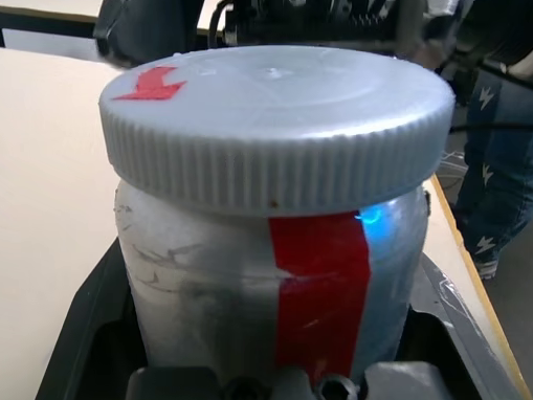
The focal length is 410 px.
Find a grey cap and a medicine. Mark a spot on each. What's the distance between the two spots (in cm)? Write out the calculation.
Grey cap: at (253, 131), depth ≈ 5.6 cm
Medicine: at (271, 165), depth ≈ 5.6 cm
Difference across the image ≈ 0.5 cm
Depth difference = 5.6 − 5.6 = 0.0 cm
Total distance = √(difference across the image² + depth difference²) = √(0.5² + 0.0²) = 0.5 cm
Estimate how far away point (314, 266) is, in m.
0.06
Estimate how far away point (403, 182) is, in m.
0.06
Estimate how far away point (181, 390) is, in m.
0.06
